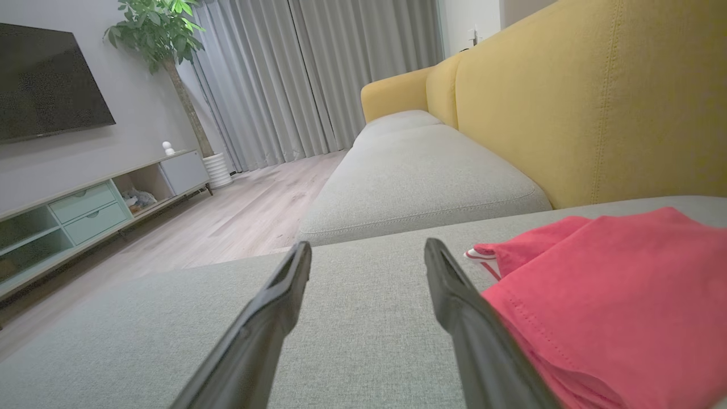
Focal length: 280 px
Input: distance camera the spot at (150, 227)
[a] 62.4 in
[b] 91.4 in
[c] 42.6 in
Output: [b] 91.4 in
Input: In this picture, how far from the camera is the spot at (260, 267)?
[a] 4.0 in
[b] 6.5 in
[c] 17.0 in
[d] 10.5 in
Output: [c] 17.0 in
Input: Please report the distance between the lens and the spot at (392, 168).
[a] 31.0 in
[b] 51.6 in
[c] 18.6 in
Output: [a] 31.0 in
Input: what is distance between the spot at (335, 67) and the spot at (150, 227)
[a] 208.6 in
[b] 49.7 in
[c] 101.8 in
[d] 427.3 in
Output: [c] 101.8 in
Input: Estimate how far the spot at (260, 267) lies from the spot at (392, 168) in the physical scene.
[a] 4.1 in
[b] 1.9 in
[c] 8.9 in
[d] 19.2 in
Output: [d] 19.2 in
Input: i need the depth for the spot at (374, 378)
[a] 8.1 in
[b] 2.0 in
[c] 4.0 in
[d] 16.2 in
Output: [a] 8.1 in
